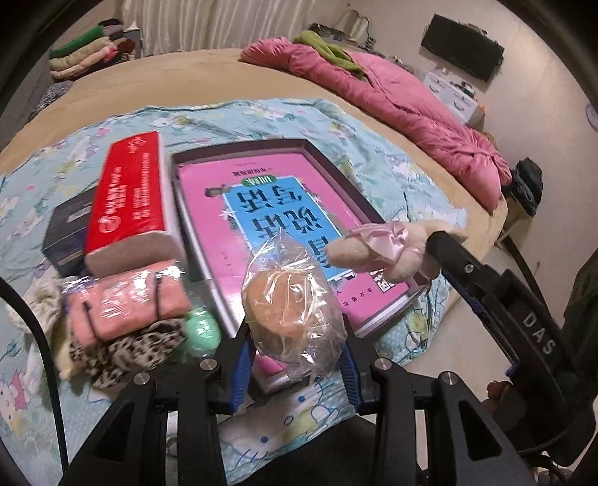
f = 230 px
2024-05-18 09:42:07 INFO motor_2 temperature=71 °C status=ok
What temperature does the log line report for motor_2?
The log line reports 71 °C for motor_2.
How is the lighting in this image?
Soft, fairly dim indoor light
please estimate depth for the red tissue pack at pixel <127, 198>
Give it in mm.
about 142mm
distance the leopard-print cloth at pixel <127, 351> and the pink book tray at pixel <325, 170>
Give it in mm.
about 346mm
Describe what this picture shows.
A black robotic gripper works over a bed with a patterned blue sheet, where a tray with a pink book, a red and white pack, a dark box and some small soft items are laid out, with pink bedding and a wall-mounted screen behind.
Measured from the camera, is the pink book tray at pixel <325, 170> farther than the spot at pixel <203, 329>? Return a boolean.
true
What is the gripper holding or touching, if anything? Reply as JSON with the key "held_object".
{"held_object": "round brown item in a clear plastic wrapper"}
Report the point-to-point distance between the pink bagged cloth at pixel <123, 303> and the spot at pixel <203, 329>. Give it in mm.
about 63mm
